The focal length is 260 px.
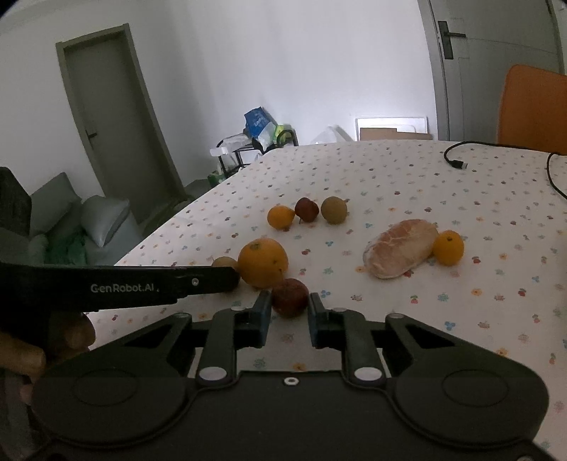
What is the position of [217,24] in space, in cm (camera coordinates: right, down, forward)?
(-60.1, -168.4, 156.5)

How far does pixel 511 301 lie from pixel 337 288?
130mm

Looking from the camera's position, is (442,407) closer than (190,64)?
Yes

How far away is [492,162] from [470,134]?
1.327 meters

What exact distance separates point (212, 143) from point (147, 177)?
2.493 ft

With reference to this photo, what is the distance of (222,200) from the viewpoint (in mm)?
381

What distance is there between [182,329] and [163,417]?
4.2cm

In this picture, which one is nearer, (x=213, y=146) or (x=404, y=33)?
(x=404, y=33)

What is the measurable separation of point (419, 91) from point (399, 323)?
1659 millimetres

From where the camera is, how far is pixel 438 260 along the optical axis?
0.179 m

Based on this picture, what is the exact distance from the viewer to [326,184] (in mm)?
337

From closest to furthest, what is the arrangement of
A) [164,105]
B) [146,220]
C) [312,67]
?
[312,67]
[164,105]
[146,220]

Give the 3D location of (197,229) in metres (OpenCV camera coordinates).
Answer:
(-0.120, -0.007, 0.321)

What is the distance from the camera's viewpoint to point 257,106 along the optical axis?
189.4cm

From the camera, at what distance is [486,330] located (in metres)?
0.122

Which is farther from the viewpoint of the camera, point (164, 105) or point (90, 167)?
point (164, 105)

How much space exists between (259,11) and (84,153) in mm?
1863

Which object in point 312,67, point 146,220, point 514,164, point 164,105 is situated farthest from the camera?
point 146,220

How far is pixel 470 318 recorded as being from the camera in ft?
0.438

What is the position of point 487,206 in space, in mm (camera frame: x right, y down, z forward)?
(200, -29, 216)

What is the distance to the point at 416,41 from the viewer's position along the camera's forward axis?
43.17 inches

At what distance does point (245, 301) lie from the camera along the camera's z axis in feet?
0.658

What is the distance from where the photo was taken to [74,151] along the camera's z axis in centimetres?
164.4
